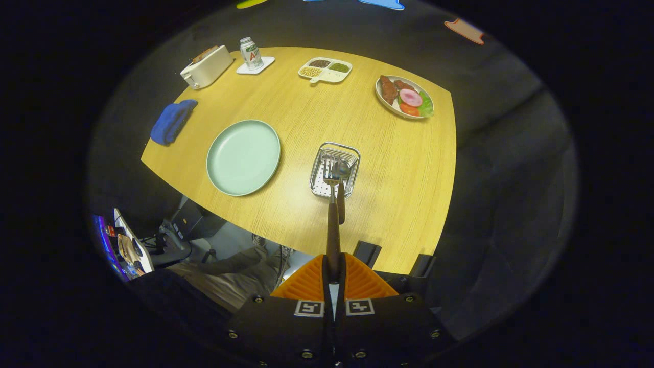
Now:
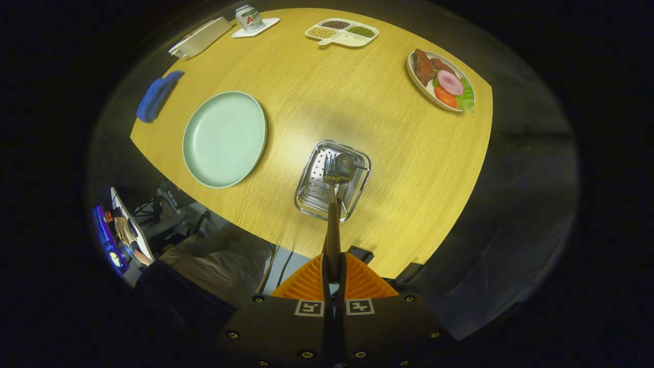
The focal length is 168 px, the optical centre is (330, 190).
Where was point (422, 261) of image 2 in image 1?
[430, 252]
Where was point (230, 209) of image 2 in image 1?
[247, 218]
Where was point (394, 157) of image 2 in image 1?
[379, 160]
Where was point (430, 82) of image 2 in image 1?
[395, 100]
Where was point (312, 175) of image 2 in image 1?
[318, 179]
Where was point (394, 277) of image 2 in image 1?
[408, 270]
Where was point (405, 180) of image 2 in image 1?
[392, 177]
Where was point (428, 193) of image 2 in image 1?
[414, 186]
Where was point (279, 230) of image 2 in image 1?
[292, 233]
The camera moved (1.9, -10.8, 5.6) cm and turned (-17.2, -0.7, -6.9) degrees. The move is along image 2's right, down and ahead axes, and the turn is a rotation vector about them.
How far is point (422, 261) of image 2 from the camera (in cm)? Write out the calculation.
In image 1: (430, 252)
Lens distortion: too large to triangulate
Estimated depth ≈ 34.9 cm
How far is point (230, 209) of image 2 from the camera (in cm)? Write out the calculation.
In image 1: (247, 218)
Lens distortion: too large to triangulate
Estimated depth ≈ 31.7 cm
